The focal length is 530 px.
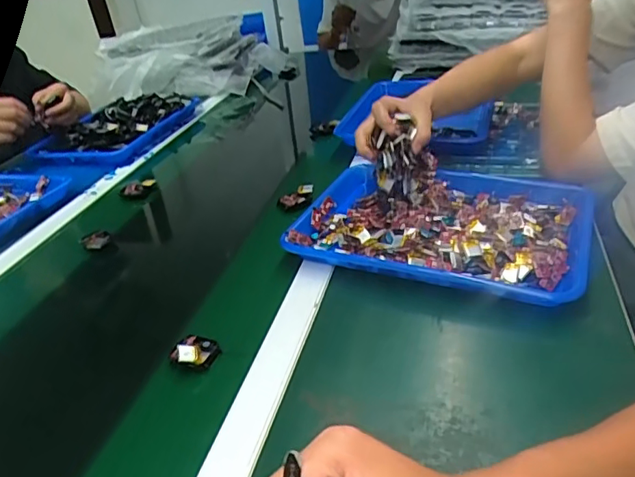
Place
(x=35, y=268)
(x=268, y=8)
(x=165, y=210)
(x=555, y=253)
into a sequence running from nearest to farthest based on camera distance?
1. (x=555, y=253)
2. (x=35, y=268)
3. (x=268, y=8)
4. (x=165, y=210)

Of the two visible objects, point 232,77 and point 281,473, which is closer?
point 281,473

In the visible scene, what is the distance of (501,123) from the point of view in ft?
3.07

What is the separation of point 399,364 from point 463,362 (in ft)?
0.19

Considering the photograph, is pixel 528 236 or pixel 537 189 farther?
pixel 537 189

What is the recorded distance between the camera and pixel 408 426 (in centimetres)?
42.3

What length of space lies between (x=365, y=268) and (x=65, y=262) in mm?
948

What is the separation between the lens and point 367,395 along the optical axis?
453 mm

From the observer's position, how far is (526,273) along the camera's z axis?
1.797 ft

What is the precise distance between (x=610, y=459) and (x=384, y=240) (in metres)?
0.36

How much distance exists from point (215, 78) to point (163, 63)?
4.93 inches

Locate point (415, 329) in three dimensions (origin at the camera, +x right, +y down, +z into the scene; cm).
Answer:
(9.8, 9.1, 53.1)

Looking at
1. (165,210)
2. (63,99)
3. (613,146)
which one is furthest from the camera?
(165,210)

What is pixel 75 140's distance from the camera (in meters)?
1.02

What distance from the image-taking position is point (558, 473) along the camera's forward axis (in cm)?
28.6

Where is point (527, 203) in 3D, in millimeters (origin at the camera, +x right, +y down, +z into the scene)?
(267, -44, 676)

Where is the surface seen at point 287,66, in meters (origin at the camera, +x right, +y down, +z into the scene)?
(-0.082, -0.472, 1.466)

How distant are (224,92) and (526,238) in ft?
3.00

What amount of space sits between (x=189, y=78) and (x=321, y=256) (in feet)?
2.84

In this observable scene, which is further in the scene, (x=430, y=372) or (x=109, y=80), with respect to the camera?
(x=109, y=80)

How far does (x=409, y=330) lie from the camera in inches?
20.86

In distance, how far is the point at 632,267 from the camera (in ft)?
2.63

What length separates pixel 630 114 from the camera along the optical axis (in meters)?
0.63
